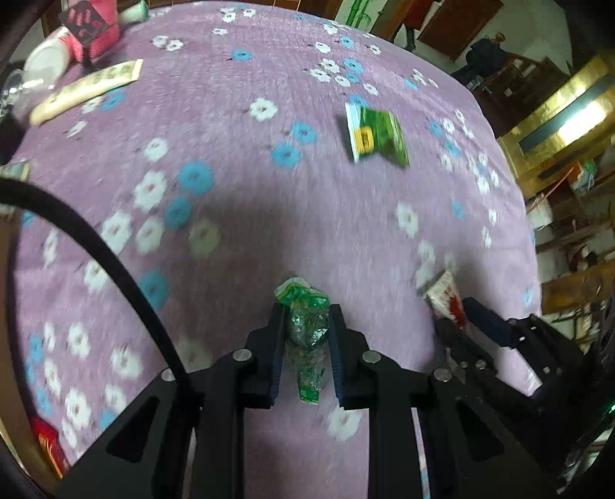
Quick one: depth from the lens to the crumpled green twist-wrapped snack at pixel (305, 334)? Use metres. 0.112 m
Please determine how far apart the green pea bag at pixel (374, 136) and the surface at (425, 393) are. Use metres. 0.180 m
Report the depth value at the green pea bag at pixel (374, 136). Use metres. 0.170 m
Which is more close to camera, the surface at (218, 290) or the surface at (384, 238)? the surface at (218, 290)
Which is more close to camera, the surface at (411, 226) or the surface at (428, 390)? the surface at (428, 390)
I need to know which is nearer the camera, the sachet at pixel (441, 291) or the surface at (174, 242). the surface at (174, 242)
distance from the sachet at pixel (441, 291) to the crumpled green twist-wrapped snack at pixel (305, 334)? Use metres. 0.116 m
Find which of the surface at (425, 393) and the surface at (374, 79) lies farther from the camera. the surface at (374, 79)
